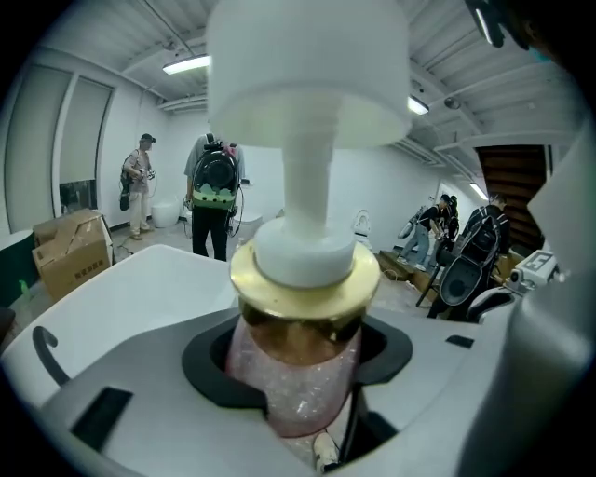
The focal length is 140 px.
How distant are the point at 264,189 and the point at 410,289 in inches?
126.52

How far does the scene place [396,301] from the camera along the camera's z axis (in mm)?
1611

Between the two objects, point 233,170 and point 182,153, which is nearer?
point 233,170

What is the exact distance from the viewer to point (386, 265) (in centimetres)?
247.5

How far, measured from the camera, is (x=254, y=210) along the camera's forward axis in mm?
2704

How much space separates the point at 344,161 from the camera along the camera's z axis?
8.031 ft

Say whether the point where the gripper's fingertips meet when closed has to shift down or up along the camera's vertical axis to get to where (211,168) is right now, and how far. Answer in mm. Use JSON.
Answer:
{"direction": "up", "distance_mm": 499}

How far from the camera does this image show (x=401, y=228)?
2860 mm

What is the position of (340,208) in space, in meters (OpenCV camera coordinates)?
(0.853, -0.580, 2.713)

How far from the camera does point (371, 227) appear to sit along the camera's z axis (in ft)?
9.33

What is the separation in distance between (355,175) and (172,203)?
366.6 centimetres

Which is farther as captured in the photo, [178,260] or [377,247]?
[377,247]

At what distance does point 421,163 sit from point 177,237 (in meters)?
5.27

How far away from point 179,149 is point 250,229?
2.52 m

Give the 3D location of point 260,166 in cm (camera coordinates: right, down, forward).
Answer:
(-71.2, -134.9, 245.6)

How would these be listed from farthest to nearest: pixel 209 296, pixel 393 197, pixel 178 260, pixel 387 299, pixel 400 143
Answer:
pixel 393 197
pixel 400 143
pixel 387 299
pixel 178 260
pixel 209 296

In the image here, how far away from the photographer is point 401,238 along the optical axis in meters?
2.94

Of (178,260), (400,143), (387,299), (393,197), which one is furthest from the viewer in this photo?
(393,197)

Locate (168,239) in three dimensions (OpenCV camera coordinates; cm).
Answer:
(-213.2, 4.6, 182.7)

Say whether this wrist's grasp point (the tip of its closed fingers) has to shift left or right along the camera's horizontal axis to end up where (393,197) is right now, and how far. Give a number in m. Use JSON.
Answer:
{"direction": "right", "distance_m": 2.074}

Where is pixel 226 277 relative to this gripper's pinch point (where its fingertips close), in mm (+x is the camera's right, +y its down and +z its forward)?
(-379, 156, 564)

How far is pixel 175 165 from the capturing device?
7.473 feet

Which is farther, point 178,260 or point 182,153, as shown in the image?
point 182,153

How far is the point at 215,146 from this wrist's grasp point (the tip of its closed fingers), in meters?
1.15

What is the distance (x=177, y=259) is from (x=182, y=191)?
270.9 cm

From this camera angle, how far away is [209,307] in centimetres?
48.4

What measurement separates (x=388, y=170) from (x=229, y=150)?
3008 mm
